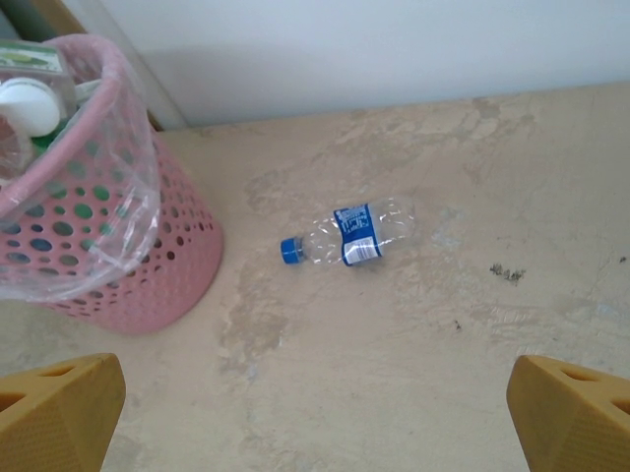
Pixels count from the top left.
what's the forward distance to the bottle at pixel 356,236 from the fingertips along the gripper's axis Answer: Approximately 0.300 m.
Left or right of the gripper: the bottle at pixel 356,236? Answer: The bottle at pixel 356,236? right.
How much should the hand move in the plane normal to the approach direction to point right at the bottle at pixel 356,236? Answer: It's 0.042 m right and 0.116 m down in the gripper's frame.
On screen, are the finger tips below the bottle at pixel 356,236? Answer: Yes.
